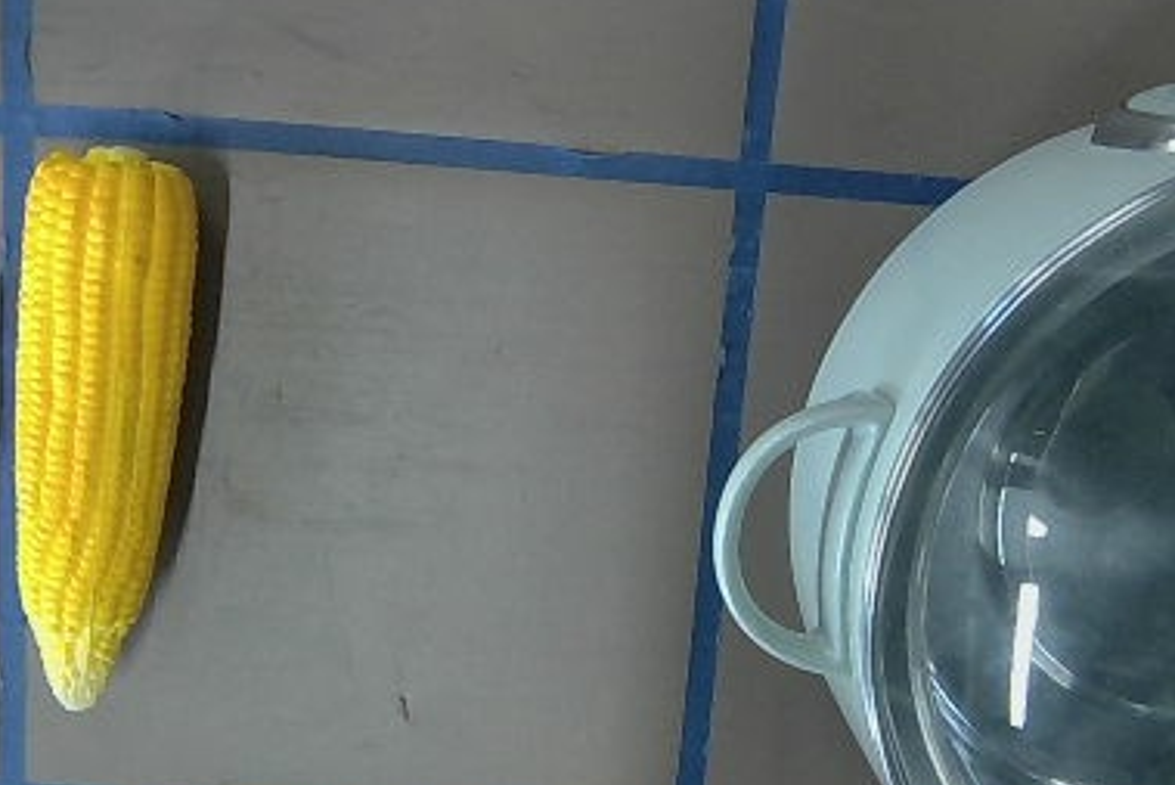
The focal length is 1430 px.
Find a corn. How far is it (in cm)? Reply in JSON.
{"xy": [113, 224], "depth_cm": 43.0}
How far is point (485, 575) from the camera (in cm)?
49.7
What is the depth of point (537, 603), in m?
0.50
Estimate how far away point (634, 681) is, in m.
0.50
